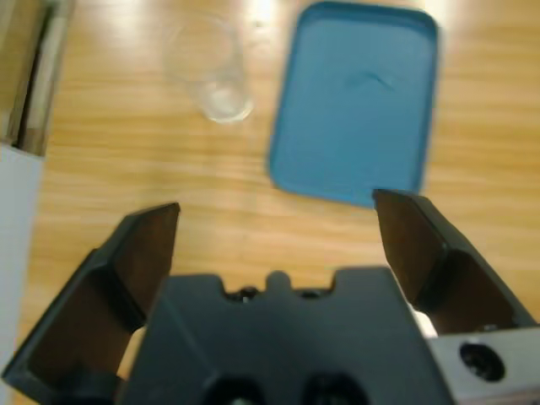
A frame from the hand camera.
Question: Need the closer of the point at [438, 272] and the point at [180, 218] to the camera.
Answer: It's the point at [438, 272].

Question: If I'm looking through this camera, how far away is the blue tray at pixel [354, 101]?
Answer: The depth is 29.3 cm.

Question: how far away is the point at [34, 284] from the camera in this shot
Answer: About 32.4 cm.

